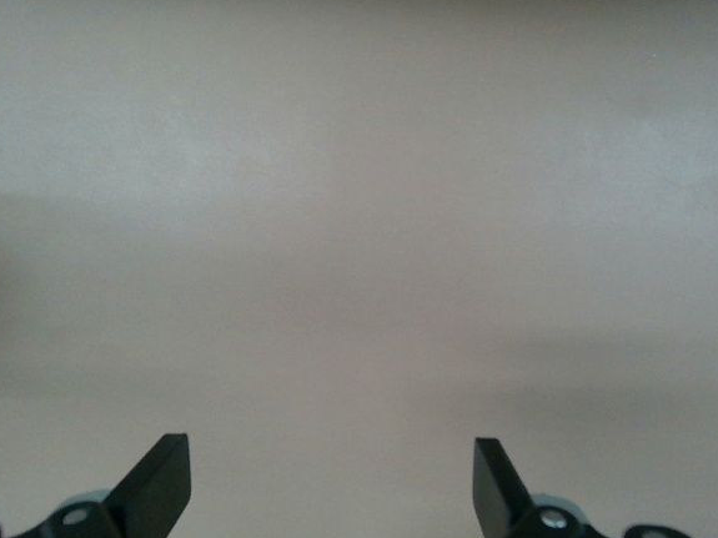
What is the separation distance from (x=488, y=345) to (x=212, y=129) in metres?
0.42

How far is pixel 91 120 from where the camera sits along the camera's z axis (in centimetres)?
57.6

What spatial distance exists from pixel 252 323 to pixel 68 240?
0.25 m

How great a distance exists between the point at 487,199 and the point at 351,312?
211 millimetres

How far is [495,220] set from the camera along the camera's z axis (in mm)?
569

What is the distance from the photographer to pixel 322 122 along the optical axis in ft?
1.86

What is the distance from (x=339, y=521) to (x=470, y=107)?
53.4 centimetres

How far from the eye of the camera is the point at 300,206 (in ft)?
1.89

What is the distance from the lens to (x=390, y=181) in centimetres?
56.9

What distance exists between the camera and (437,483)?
1.973 ft

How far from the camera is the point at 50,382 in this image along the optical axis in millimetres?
608

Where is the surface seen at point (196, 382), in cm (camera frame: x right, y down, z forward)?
(-20.1, 14.1, 60.1)

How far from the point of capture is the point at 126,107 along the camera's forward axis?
57.3 centimetres

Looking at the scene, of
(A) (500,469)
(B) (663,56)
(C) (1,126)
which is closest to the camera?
(A) (500,469)

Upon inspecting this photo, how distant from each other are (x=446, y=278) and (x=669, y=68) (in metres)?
0.35

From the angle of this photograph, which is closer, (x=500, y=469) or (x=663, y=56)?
(x=500, y=469)

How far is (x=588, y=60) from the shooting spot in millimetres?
548

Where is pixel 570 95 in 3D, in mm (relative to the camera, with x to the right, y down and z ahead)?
(244, -201, 552)

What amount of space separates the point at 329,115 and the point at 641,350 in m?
0.47

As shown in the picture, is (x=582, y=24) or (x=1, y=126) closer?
(x=582, y=24)

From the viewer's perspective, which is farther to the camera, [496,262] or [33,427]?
[33,427]

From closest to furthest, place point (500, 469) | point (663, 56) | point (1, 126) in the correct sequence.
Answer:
point (500, 469)
point (663, 56)
point (1, 126)

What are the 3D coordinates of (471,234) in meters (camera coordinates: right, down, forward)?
(0.134, -0.041, 0.572)
